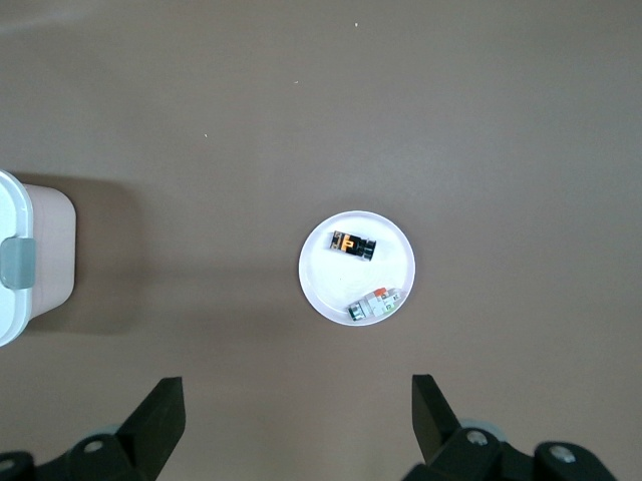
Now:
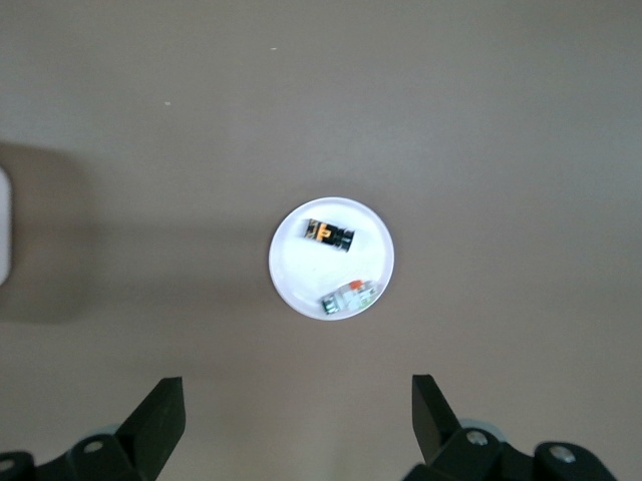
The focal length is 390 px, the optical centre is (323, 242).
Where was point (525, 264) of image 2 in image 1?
[545, 267]
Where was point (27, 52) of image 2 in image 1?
[92, 102]
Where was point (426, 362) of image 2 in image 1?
[452, 366]
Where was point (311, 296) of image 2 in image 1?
[339, 304]
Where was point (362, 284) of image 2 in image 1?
[386, 291]
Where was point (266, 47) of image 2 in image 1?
[289, 82]
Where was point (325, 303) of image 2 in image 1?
[352, 310]
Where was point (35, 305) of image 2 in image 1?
[95, 318]
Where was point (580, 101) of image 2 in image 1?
[587, 109]
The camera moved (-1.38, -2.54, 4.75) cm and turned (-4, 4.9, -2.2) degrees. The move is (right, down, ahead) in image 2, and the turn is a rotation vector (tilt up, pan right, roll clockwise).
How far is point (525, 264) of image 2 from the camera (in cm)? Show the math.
Same point in image 1: (545, 267)
Lens distortion: small
Without the rotation = (545, 267) rotated by (4, -4.9, 2.2) degrees = (502, 247)
Shift in x = 502 - 525 = -23 px
Pixels from centre = 502 - 323 = 179 px
Depth = (focal length × move right - pixels from centre × move ahead) / shift = (390 × (-1.38) - 179 × 4.75) / (-23) = (-538.2 - 850.25) / (-23) = -1388.45 / (-23) = 60.4 cm
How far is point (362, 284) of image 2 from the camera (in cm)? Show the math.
Same point in image 1: (386, 291)
Lens distortion: small
Without the rotation = (386, 291) rotated by (4, -4.9, 2.2) degrees = (350, 265)
Shift in y = 265 - 284 = -19 px
Pixels from centre = 265 - 242 = 23 px
Depth = (focal length × move down - pixels from centre × move ahead) / shift = (390 × (-2.54) - 23 × 4.75) / (-19) = (-990.6 - 109.25) / (-19) = -1099.85 / (-19) = 57.9 cm
